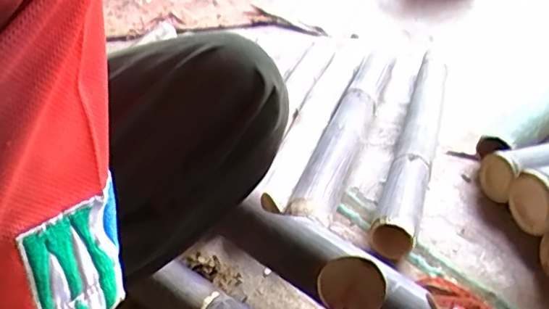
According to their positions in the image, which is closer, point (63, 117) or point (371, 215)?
point (63, 117)

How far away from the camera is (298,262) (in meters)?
0.57

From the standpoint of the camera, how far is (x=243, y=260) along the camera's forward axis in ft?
2.22

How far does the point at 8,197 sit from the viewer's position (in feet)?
0.67

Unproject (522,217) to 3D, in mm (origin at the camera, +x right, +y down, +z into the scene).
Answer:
(303, 77, 656)

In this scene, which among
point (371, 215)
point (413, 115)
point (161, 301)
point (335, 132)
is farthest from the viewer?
point (413, 115)

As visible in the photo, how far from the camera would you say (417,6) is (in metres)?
1.45

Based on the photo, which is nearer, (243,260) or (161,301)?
(161,301)

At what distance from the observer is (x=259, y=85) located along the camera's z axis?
0.38m

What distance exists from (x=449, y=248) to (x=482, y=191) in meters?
0.13

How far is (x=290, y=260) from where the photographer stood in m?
0.58

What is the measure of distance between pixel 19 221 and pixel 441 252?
1.983 feet

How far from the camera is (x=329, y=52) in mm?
1161

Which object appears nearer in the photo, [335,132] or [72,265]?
[72,265]

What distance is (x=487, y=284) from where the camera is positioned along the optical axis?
661mm

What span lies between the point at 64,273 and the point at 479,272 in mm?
581

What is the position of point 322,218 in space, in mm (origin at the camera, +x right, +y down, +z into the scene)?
(61, 81, 677)

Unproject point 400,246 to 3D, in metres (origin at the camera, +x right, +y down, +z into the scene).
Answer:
(0.156, 0.113, 0.665)

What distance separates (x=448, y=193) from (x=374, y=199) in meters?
0.12

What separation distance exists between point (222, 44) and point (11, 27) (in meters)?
0.20

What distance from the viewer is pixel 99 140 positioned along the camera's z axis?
0.793 ft

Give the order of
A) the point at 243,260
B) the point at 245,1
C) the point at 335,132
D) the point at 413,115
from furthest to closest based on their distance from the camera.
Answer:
the point at 245,1 > the point at 413,115 > the point at 335,132 > the point at 243,260

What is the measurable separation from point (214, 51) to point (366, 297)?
31.4 cm
